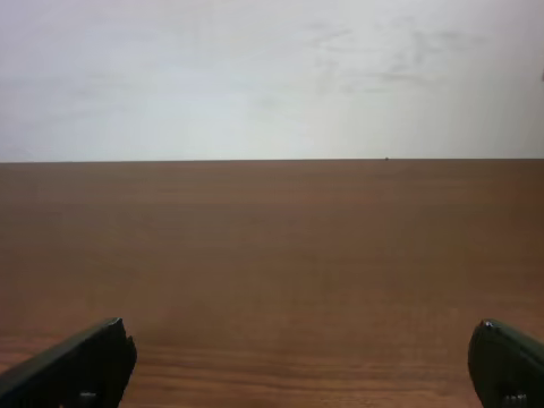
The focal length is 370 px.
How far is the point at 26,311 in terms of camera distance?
35.7 centimetres

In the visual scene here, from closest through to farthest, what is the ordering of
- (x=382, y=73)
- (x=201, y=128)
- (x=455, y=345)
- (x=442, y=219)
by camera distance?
(x=455, y=345), (x=442, y=219), (x=382, y=73), (x=201, y=128)

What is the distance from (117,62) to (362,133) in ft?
1.311

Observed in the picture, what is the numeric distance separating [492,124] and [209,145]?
46.6cm

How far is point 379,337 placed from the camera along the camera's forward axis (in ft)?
0.976

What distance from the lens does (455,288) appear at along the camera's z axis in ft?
1.110

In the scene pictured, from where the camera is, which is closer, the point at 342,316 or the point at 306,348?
the point at 306,348

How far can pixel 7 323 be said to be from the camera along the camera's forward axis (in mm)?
346

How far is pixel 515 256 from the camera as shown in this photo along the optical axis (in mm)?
371

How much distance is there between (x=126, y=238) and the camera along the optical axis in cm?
45.2

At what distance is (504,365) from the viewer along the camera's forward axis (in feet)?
0.251

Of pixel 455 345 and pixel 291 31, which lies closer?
pixel 455 345

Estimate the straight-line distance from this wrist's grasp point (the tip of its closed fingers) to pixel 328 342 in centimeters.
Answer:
22.1

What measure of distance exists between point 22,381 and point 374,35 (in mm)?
566

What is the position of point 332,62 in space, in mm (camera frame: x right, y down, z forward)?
(92, -212, 547)

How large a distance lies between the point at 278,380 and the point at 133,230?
10.99 inches

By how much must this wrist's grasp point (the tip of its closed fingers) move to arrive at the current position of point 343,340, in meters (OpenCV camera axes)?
(0.052, 0.077, 0.203)

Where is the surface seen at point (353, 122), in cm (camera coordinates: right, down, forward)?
(13.2, -13.1, 58.8)

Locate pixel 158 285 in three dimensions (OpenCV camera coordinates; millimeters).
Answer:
(-113, 81, 376)

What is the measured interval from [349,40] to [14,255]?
51.2 cm

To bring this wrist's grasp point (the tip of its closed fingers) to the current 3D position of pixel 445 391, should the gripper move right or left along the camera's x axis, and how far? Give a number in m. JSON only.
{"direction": "right", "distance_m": 0.117}

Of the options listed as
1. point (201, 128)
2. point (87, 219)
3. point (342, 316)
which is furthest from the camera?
point (201, 128)

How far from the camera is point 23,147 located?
2.210 feet

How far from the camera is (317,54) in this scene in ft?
1.783

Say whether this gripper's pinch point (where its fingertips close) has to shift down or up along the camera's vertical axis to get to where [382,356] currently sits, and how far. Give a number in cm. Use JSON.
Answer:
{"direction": "down", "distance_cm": 8.5}

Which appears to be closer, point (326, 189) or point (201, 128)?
point (326, 189)

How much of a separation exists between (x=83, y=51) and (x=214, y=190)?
0.299 m
